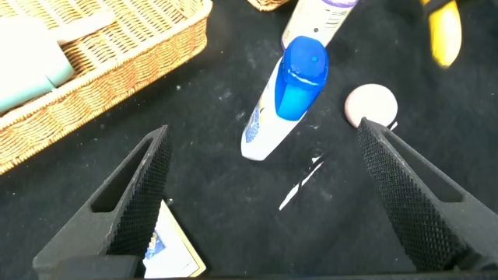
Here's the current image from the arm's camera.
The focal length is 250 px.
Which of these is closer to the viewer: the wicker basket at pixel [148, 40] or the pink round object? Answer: wicker basket
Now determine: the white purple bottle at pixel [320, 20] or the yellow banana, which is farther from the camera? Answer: yellow banana
